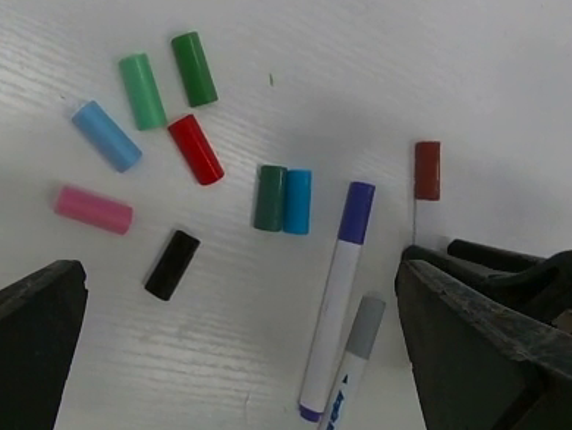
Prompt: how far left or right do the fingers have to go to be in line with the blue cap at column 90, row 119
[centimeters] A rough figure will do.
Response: Looks like 6 cm left.

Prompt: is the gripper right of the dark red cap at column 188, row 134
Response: Yep.

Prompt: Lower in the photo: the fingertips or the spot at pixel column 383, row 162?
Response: In the photo, the fingertips appear lower than the spot at pixel column 383, row 162.

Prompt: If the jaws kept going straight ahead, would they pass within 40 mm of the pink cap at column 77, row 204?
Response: Nope.

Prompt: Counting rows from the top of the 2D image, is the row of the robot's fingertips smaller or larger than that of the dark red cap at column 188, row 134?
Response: The row number is larger for the robot's fingertips.

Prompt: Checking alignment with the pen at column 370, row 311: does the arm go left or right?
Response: right

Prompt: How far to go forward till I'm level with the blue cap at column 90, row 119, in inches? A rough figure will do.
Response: Looks like 4 in.

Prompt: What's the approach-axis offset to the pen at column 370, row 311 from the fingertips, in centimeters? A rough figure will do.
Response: About 6 cm.

